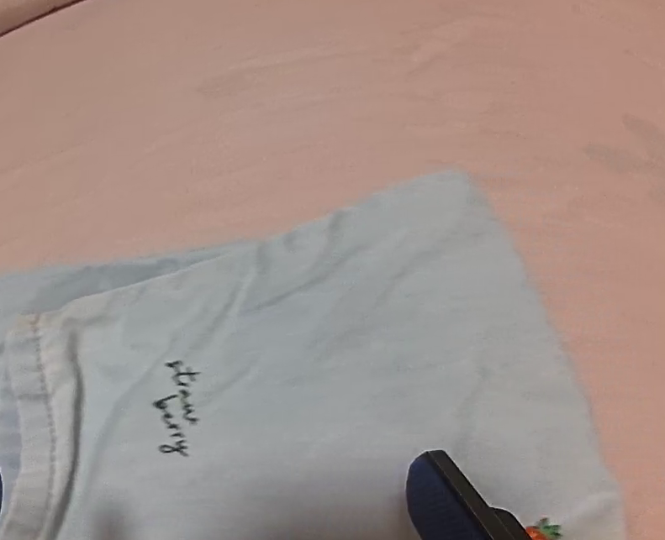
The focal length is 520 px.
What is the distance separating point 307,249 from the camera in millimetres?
198

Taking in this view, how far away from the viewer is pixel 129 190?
27.0 cm

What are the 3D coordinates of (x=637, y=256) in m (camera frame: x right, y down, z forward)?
(0.144, -0.009, 0.212)

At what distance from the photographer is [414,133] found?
10.74 inches

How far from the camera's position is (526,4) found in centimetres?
36.1

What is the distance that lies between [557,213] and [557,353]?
0.279ft

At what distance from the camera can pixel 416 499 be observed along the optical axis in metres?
0.112

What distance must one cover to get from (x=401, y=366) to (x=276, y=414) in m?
0.045

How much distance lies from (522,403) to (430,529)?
74 mm

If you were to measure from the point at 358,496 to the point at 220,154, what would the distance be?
7.76 inches

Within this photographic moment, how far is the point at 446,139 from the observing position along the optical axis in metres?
0.267

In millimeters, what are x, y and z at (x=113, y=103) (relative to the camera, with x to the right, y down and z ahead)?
(-150, -122, 333)

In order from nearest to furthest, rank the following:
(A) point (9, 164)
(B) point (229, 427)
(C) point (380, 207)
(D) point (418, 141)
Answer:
(B) point (229, 427) → (C) point (380, 207) → (D) point (418, 141) → (A) point (9, 164)

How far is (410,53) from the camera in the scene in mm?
325

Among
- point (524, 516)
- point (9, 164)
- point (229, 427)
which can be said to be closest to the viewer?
point (524, 516)

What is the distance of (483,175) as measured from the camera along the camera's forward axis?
0.815 feet

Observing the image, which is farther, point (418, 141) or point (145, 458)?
point (418, 141)

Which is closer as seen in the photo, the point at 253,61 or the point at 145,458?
the point at 145,458

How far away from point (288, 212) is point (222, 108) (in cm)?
10.5

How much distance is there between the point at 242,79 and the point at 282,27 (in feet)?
0.249

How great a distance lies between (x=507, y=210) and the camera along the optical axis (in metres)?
0.233

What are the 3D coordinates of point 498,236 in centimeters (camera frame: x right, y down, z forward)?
(6.5, -1.4, 19.5)

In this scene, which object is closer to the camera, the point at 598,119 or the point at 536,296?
the point at 536,296
